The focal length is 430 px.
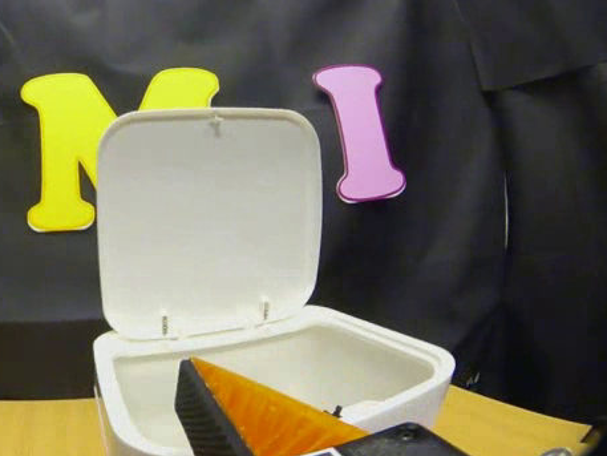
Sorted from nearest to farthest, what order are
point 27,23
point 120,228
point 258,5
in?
point 120,228
point 27,23
point 258,5

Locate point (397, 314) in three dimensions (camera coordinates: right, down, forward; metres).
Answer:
(0.218, 0.201, 0.890)

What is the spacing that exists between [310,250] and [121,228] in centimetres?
15.8

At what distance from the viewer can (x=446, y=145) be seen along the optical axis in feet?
2.840

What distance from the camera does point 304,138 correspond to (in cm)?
33.8

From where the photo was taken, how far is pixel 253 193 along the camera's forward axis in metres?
0.324

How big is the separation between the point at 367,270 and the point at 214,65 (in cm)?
53.1

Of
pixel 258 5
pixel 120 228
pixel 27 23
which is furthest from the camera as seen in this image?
pixel 258 5

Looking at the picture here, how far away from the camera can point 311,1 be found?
0.786m

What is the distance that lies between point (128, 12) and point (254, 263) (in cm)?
59.1

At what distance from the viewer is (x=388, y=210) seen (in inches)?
34.00

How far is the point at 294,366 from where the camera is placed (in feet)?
1.193

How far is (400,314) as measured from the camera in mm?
890

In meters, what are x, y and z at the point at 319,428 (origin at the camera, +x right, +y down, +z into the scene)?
(0.012, 0.063, 0.112)

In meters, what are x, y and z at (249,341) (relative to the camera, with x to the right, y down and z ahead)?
(-0.038, 0.102, 0.334)

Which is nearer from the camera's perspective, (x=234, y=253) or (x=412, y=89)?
(x=234, y=253)

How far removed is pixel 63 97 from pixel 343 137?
498mm

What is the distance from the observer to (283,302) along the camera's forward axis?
0.357 m

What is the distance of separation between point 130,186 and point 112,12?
543 millimetres

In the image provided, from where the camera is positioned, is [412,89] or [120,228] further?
[412,89]

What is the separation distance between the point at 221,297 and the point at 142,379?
9.4cm

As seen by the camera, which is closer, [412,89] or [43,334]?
[43,334]

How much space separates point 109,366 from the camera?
24.2 cm
